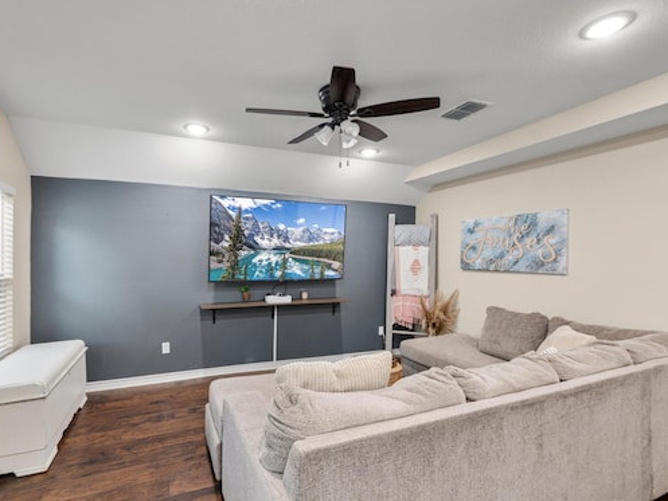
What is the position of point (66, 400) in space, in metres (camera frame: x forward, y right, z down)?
(2.50, -2.11, 1.19)

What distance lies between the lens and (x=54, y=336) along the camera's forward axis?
3.20 metres

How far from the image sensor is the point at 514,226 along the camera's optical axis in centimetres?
377

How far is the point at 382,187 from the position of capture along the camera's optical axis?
467 centimetres

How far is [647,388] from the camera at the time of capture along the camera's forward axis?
1.94 metres

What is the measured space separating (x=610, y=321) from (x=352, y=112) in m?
2.72

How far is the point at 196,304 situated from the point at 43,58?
2606mm

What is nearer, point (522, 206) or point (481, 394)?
point (481, 394)

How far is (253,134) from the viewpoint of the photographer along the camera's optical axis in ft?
10.6

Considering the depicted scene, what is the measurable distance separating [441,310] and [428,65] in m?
3.08

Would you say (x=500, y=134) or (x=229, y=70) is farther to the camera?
(x=500, y=134)

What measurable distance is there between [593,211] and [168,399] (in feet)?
14.0

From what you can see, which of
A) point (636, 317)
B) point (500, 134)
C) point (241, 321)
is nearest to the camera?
point (636, 317)

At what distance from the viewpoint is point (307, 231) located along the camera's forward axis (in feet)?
14.2

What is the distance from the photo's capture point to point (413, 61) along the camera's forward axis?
6.89ft

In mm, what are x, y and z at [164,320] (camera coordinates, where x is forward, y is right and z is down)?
(3674, -1913, 788)

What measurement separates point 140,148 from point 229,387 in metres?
2.42

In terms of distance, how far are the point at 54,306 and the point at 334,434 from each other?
350cm

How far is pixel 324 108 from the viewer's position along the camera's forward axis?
226 centimetres

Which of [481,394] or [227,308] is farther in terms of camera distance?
[227,308]

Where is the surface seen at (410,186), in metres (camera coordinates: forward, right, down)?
(4.79, 1.02, -0.87)

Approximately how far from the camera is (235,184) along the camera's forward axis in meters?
3.94

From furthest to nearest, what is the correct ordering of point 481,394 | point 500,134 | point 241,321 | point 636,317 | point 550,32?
point 241,321, point 500,134, point 636,317, point 550,32, point 481,394
